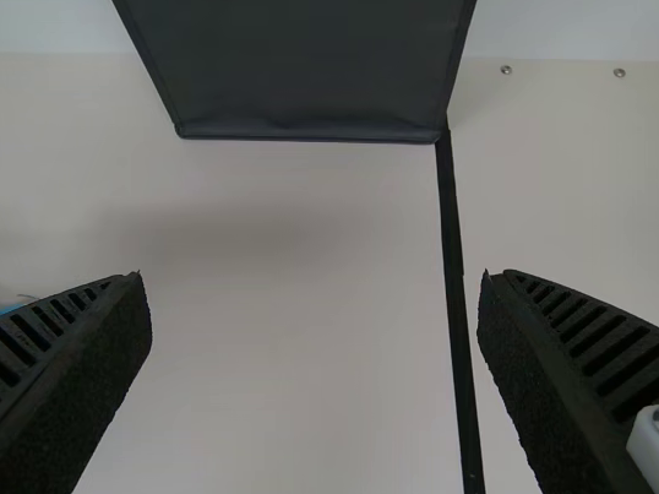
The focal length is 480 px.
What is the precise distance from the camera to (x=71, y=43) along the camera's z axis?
59.3cm

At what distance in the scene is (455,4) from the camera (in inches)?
15.41

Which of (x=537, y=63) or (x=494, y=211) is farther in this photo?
(x=537, y=63)

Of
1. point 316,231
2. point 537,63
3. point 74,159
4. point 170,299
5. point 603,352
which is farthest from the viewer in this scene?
point 537,63

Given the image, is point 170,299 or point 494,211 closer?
point 170,299

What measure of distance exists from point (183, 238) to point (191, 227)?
0.048ft

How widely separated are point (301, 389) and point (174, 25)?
1.098 ft

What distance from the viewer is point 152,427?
413 mm

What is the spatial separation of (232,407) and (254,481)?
0.207 ft

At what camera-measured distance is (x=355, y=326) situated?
1.476 ft

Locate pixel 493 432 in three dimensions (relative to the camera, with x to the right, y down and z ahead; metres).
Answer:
(0.141, 0.160, 0.406)

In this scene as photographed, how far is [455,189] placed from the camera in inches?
20.25

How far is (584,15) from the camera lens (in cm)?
54.4

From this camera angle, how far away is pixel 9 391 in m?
0.075

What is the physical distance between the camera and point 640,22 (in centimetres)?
55.0

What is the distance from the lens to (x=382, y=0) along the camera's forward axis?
390mm

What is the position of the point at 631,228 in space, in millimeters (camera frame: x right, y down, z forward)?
(320, -19, 493)

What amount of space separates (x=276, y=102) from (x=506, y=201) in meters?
0.264

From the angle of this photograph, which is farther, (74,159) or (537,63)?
(537,63)

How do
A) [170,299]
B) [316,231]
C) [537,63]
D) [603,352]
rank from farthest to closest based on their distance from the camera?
[537,63], [316,231], [170,299], [603,352]

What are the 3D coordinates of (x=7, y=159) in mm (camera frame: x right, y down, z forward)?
(-350, -95, 535)

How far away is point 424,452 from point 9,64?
0.644 m

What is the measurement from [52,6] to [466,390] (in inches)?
23.63
